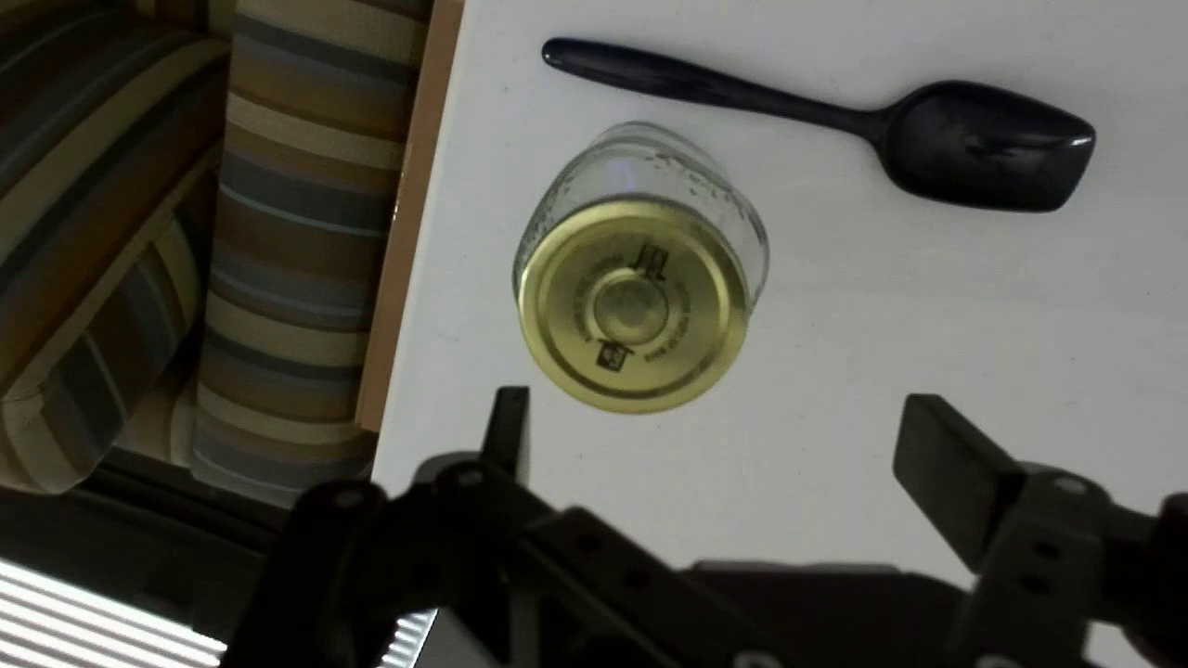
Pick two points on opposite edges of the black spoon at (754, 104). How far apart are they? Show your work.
True size: about 24.4 cm
Edge pixels: (556, 69), (1087, 165)
Apparent size = sqrt((1087 - 556)^2 + (165 - 69)^2) = 540 px
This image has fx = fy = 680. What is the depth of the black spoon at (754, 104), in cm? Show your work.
Depth = focal length * true size / apparent size = 680 * 24.4 / 540 = 30.7 cm
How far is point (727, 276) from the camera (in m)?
0.182
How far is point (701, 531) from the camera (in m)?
0.427
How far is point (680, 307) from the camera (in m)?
0.185
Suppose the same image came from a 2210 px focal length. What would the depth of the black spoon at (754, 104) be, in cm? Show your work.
Depth = focal length * true size / apparent size = 2210 * 24.4 / 540 = 99.9 cm
